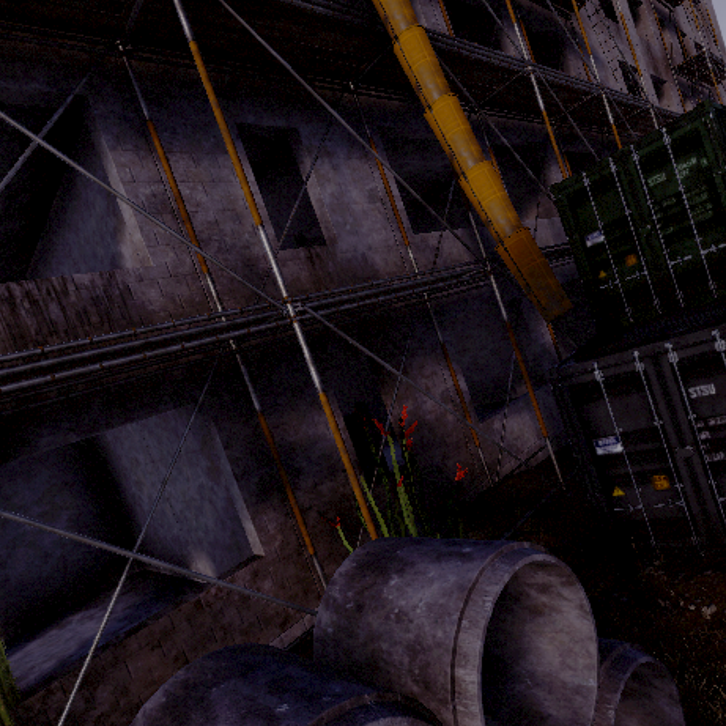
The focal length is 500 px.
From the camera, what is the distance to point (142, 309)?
6.50m

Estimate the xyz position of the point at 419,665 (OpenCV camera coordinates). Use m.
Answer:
(0.29, 1.49, 2.40)

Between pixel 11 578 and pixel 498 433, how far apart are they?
11008mm

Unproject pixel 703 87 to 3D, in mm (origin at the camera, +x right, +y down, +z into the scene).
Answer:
(20278, -16317, 28915)

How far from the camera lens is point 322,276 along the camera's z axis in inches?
328

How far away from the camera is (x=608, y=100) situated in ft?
47.6

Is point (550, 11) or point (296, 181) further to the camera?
point (550, 11)

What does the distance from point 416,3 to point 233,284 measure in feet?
29.8

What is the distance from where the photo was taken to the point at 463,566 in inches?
103

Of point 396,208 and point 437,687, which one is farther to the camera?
point 396,208

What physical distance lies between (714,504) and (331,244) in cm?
660

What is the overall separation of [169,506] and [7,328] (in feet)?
18.2

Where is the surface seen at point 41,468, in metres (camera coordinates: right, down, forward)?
(-7.38, 2.49, 12.33)

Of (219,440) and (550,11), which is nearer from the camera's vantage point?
(219,440)

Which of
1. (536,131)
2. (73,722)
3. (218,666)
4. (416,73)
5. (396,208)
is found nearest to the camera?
(218,666)

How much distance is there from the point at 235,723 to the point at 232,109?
8111mm

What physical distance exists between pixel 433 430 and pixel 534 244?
13.3 feet

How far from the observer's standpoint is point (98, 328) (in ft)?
20.2

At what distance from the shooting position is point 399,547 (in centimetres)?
320

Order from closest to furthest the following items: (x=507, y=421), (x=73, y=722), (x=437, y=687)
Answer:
(x=437, y=687), (x=73, y=722), (x=507, y=421)

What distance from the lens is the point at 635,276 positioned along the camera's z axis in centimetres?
768

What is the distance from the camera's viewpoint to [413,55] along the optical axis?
6.62m

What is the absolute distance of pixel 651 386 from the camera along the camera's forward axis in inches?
214
